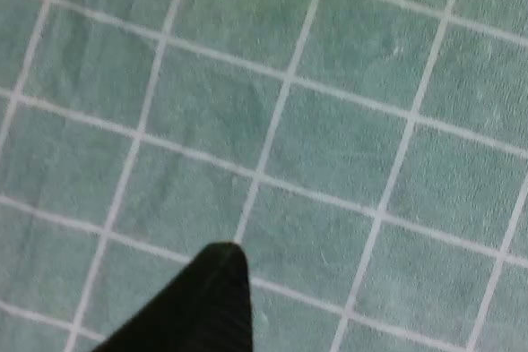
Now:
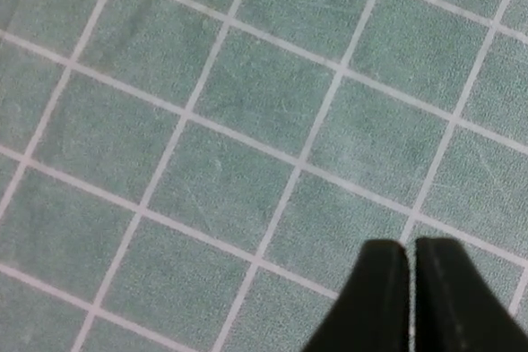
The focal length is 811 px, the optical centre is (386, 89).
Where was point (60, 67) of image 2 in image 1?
[96, 237]
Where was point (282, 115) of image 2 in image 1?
[324, 268]
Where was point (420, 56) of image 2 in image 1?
[460, 196]
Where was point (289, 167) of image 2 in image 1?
[336, 318]
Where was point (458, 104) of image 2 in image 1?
[504, 240]
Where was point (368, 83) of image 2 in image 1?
[409, 227]
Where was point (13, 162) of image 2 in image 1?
[64, 332]
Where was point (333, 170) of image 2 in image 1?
[380, 317]
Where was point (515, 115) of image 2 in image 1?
out of view
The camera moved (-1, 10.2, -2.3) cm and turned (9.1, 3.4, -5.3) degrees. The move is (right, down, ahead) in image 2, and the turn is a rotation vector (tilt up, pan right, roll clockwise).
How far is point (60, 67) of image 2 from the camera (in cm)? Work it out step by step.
Match in image 1: (96, 237)
Lens distortion: small
Without the rotation = (96, 237) rotated by (-9.1, -3.4, 5.3) degrees = (8, 348)
Parallax in y = 348 − 67 = 281 px
Pixels from centre = 348 − 89 = 259 px
Depth = (focal length × move down − pixels from centre × move ahead) ÷ parallax = (811 × 10.2 − 259 × (-2.3)) ÷ 281 = (8272.2 − (-595.7)) ÷ 281 = 8867.9 ÷ 281 = 31.6 cm
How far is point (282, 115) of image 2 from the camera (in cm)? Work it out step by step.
Match in image 1: (324, 268)
Lens distortion: small
Without the rotation = (324, 268) rotated by (-9.1, -3.4, 5.3) degrees = (248, 402)
Parallax in y = 402 − 115 = 287 px
Pixels from centre = 402 − 89 = 313 px
Depth = (focal length × move down − pixels from centre × move ahead) ÷ parallax = (811 × 10.2 − 313 × (-2.3)) ÷ 287 = (8272.2 − (-719.9)) ÷ 287 = 8992.1 ÷ 287 = 31.3 cm
